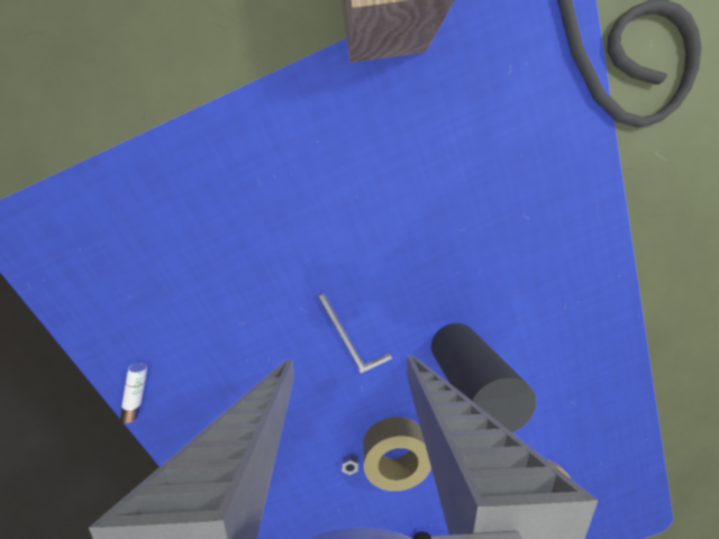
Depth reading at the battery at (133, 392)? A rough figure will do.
~7 in
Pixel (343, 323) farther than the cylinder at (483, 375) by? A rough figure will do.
~2 in
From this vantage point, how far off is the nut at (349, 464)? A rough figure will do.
~9 in
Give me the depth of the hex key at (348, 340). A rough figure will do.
~8 in
